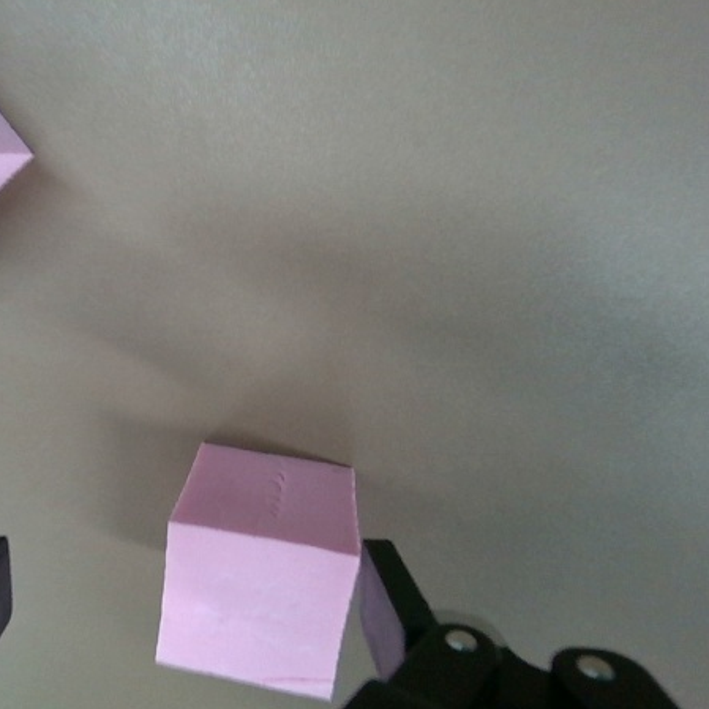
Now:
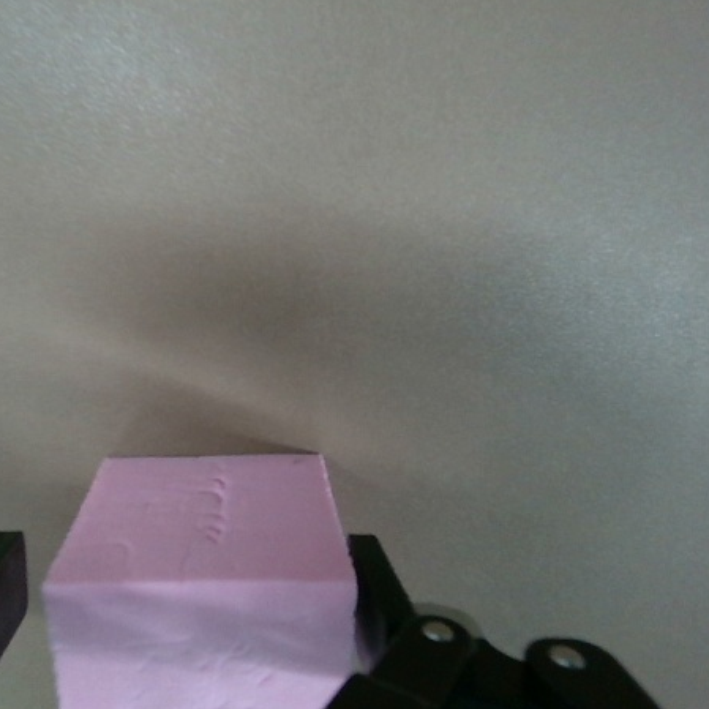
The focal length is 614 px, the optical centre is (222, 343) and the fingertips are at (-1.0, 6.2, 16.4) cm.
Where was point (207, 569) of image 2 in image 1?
[270, 532]
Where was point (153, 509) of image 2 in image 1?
[236, 485]
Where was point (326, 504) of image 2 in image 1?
[350, 504]
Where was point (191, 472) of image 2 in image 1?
[262, 465]
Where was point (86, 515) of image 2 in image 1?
[193, 486]
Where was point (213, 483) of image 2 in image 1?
[277, 476]
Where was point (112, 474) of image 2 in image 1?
[209, 455]
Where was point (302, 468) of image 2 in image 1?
[338, 476]
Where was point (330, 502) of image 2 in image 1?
[353, 503]
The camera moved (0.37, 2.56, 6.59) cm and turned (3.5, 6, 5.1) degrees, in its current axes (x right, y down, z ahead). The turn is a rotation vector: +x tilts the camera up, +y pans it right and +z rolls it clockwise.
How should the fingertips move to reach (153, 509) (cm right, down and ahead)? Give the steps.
In image 1: (236, 485)
Lens distortion: small
Without the rotation = (236, 485) rotated by (-3.5, -6, -5.1) degrees = (186, 526)
Parallax in x = 186 - 153 = 33 px
Pixels from centre = 186 - 222 = -36 px
Depth = (focal length × move right - pixels from centre × move ahead) / parallax = (614 × 0.37 - (-36) × 6.59) / 33 = (227.18 - (-237.24)) / 33 = 464.42 / 33 = 14.1 cm
Right of the camera = (x - centre x) × depth / focal length = (153 - 222) × 14.1 / 614 = -1.6 cm
Down from the camera = (y - centre y) × depth / focal length = (509 - 343) × 14.1 / 614 = 3.8 cm
From the fingertips = (right, down, depth) - fingertips = (-1.6, 3.8, 14.1) - (-1.0, 6.2, 16.4) = (-0.6, -2.4, -2.3) cm
Between the fingers? no
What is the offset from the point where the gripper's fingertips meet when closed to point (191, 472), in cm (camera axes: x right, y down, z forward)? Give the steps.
In image 1: (262, 465)
Lens distortion: small
Without the rotation = (262, 465) rotated by (-3.5, -6, -5.1) degrees = (210, 503)
Parallax in y = 503 - 472 = 31 px
Pixels from centre = 503 - 343 = 160 px
Depth = (focal length × move down - pixels from centre × move ahead) / parallax = (614 × 2.56 - 160 × 6.59) / 31 = (1571.84 - 1054.4) / 31 = 517.44 / 31 = 16.7 cm
Right of the camera = (x - centre x) × depth / focal length = (191 - 222) × 16.7 / 614 = -0.8 cm
Down from the camera = (y - centre y) × depth / focal length = (472 - 343) × 16.7 / 614 = 3.5 cm
From the fingertips = (right, down, depth) - fingertips = (-0.8, 3.5, 16.7) - (-1.0, 6.2, 16.4) = (0.2, -2.7, 0.3) cm
Between the fingers? no
